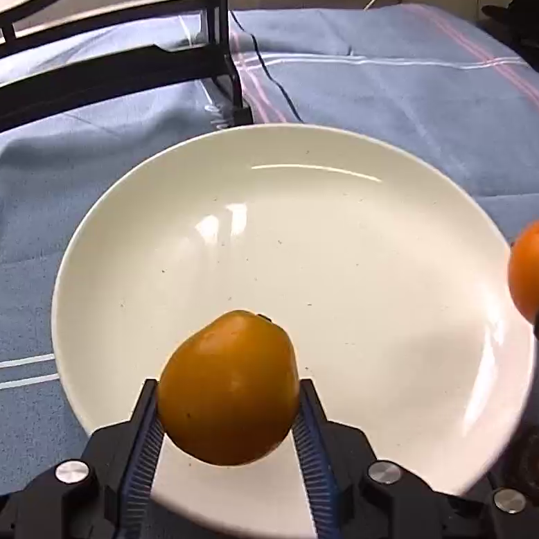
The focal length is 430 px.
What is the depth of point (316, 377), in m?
0.205
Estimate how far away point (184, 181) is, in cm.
27.0
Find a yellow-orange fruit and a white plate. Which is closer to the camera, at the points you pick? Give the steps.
Yellow-orange fruit: pixel (230, 386), depth ≈ 9.8 cm
White plate: pixel (303, 220), depth ≈ 26.5 cm
Compare the depths: 9.8 < 26.5
Closer: yellow-orange fruit
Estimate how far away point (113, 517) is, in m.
0.067
